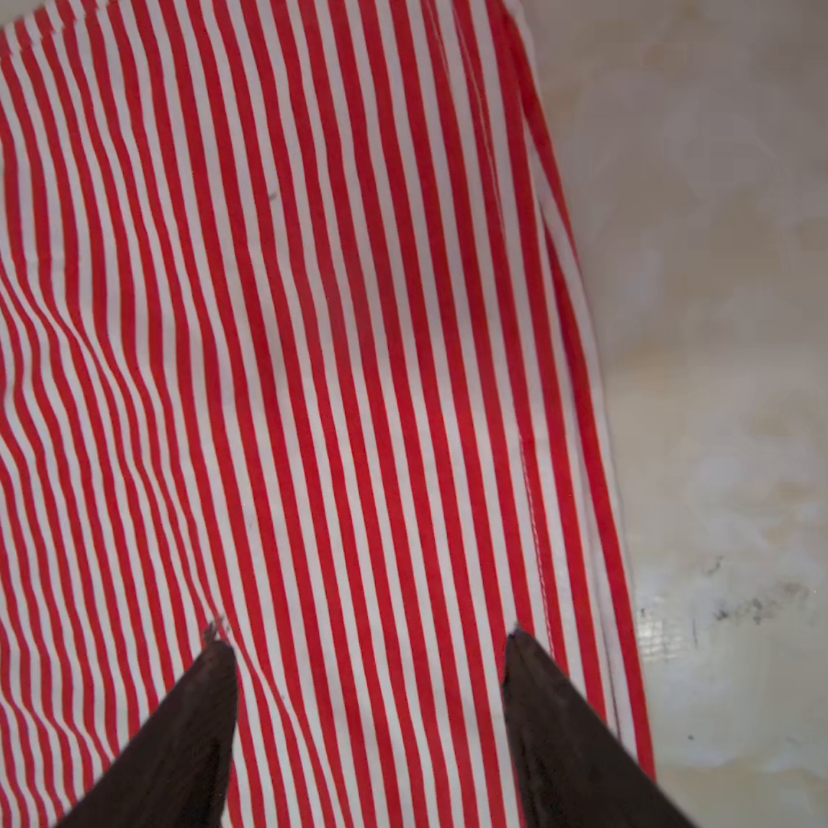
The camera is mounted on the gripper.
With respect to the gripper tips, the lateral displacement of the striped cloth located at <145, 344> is 0.08 m to the left.
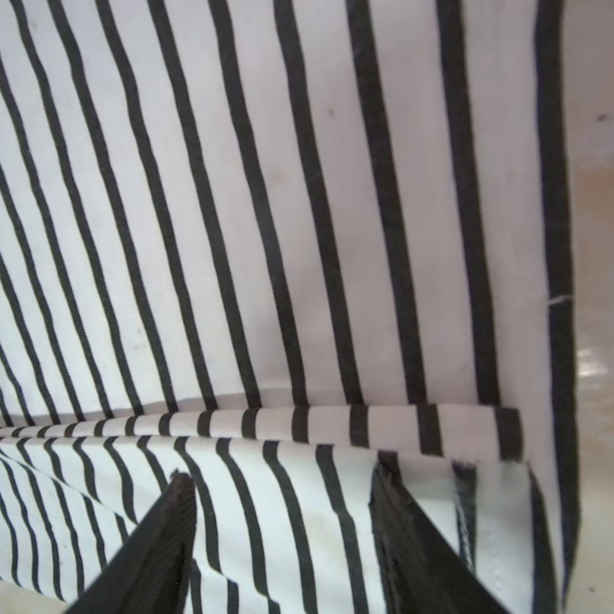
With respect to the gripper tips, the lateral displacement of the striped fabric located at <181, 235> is 0.03 m to the left.
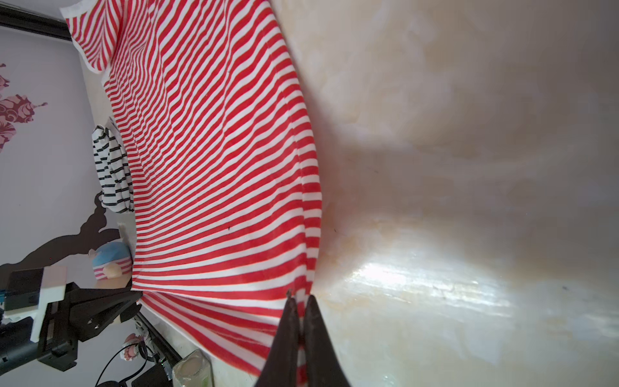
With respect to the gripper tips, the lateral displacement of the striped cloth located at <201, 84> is 0.09 m to the left.
